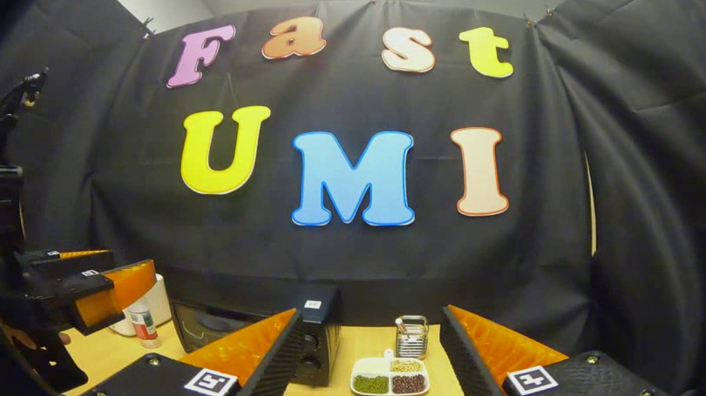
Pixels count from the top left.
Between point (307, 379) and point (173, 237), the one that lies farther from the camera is point (173, 237).
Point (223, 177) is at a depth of 78 cm.
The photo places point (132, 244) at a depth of 78 cm.
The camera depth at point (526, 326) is 69 cm.
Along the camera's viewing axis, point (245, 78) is 82 cm out.
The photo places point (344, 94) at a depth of 81 cm.
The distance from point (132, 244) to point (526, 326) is 141 cm.
